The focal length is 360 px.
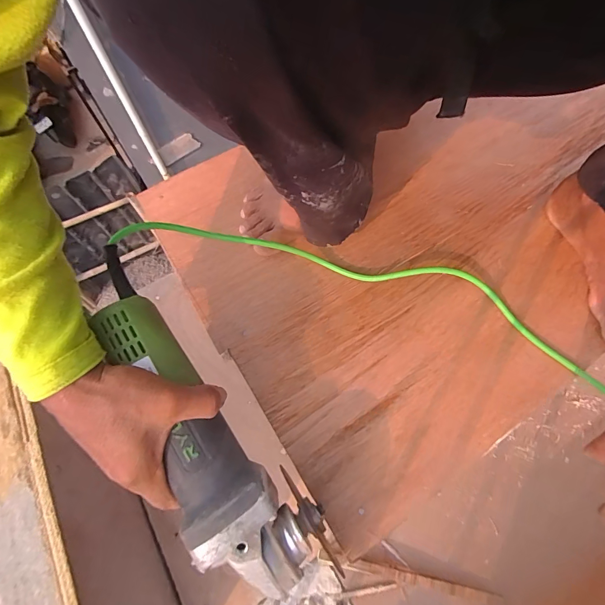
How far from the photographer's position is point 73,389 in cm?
24.6

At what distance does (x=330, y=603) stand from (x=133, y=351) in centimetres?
42.2

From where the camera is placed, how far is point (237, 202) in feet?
1.60

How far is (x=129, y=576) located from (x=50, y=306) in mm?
333

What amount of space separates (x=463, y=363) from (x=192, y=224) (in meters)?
0.38

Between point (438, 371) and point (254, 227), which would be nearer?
point (438, 371)

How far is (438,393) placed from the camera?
1.212ft

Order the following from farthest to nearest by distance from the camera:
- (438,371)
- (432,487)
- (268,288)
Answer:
1. (268,288)
2. (438,371)
3. (432,487)

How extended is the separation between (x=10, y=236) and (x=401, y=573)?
529mm

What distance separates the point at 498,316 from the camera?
1.333 feet

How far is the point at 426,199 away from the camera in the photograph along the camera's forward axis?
0.49 meters

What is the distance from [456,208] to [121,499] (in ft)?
1.85

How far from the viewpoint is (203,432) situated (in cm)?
28.9

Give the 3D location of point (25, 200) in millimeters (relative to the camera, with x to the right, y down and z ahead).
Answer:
(-180, -67, 243)

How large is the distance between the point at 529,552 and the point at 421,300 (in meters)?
0.36

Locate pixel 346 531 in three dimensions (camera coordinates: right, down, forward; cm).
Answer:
(4.0, 20.1, 32.4)

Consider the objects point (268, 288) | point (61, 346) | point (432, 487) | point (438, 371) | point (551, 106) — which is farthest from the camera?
point (551, 106)

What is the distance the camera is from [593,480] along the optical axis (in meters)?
0.48

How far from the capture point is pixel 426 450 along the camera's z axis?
347mm

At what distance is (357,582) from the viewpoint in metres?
0.46

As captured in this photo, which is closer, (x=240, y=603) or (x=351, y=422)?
(x=351, y=422)

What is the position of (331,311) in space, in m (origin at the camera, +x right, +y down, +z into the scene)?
(0.035, 0.010, 0.416)

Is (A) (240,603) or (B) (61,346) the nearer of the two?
(B) (61,346)
